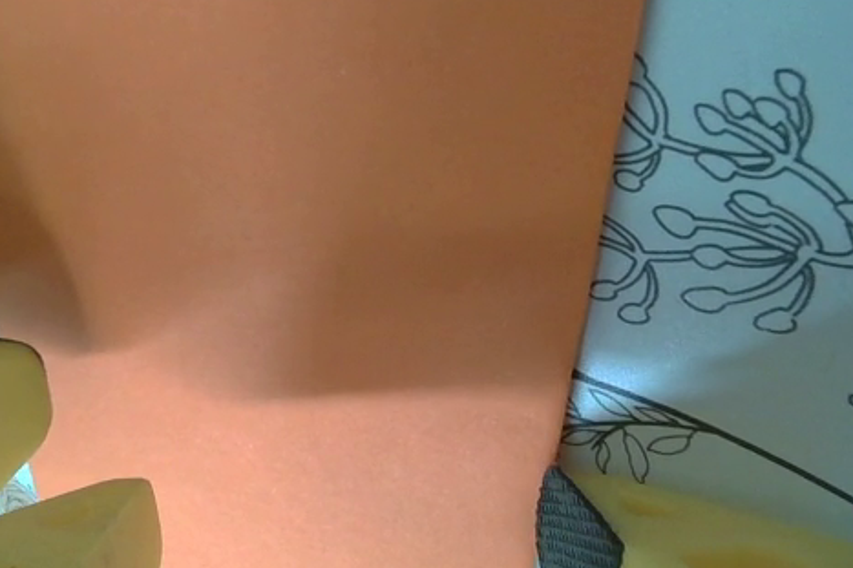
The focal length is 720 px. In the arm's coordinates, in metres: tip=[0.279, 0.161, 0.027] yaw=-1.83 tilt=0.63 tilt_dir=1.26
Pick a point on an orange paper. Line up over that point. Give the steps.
Orange paper: pixel (289, 57)
Going straight down, the gripper lands at: (393, 465)
Error right in the image ≈ -0.013 m
Error up in the image ≈ 0.056 m
Image right, in the arm's axes = (cos(yaw), sin(yaw)) = (cos(-1.83), sin(-1.83)) = (-0.256, -0.967)
Image up, in the arm's axes = (-sin(yaw), cos(yaw)) = (0.967, -0.256)
Move = error right × image right + error up × image up = -0.013 × (-0.256, -0.967) + 0.056 × (0.967, -0.256) = (0.057, -0.002) m
Target = tip + move = (0.279, 0.161) + (0.057, -0.002) = (0.336, 0.159) m
Distance to move = √(0.057² + (-0.002)²) = 0.057 m
Lined up to begin with (within 0.02 m)? 0.057 ≥ 0.02, so no
